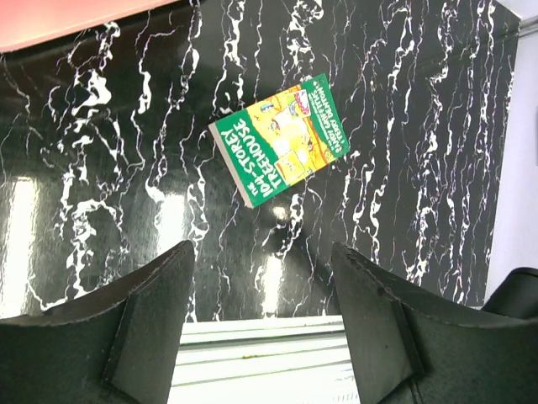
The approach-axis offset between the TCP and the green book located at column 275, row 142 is 11.6 inches.
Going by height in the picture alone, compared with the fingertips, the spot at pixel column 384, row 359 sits lower.
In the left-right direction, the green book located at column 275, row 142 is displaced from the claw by 0.3 inches to the right.
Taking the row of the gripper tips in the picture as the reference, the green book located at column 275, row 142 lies above it.
